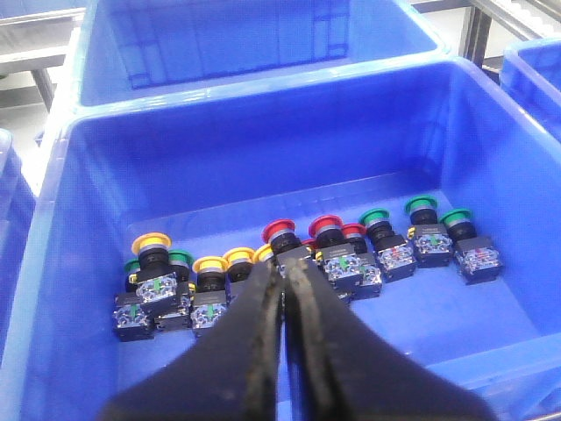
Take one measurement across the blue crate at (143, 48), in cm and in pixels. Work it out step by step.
Physical size ≈ 42.5 cm
Opposite edges: (77, 55), (422, 19)
Size in pixels = √((422 - 77)² + (55 - 19)²) = 347 px
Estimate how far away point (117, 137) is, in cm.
43.8
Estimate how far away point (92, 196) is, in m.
0.43
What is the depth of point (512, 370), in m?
0.24
